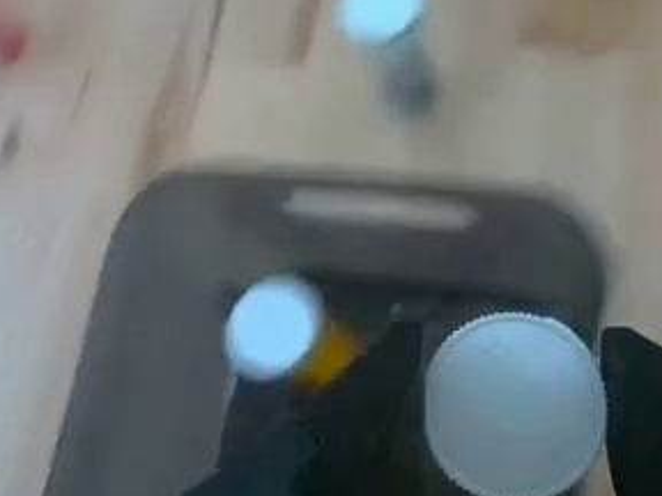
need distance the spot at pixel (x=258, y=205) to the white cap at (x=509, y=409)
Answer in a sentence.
The direct distance between the spot at pixel (x=258, y=205) and the white cap at (x=509, y=409) works out to 5.4 inches.
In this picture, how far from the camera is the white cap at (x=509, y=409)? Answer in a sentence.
From the lens, the white cap at (x=509, y=409) is about 4.1 inches away.
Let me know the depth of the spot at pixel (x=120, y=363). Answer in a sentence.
Relative to the camera, the spot at pixel (x=120, y=363) sits at a depth of 8.5 inches.
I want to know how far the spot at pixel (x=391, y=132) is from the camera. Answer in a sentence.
From the viewpoint of this photo, the spot at pixel (x=391, y=132) is 11.8 inches away.
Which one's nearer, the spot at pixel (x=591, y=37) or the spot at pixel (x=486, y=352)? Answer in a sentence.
Of the spot at pixel (x=486, y=352) and the spot at pixel (x=591, y=37), the one nearer the lens is the spot at pixel (x=486, y=352).
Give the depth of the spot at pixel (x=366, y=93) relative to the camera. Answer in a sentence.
By my estimate, the spot at pixel (x=366, y=93) is 12.1 inches from the camera.
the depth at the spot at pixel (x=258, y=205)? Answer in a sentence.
The camera's distance to the spot at pixel (x=258, y=205) comes out to 9.0 inches.
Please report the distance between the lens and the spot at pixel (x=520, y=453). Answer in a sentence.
In camera coordinates, the spot at pixel (x=520, y=453) has a depth of 4.0 inches.
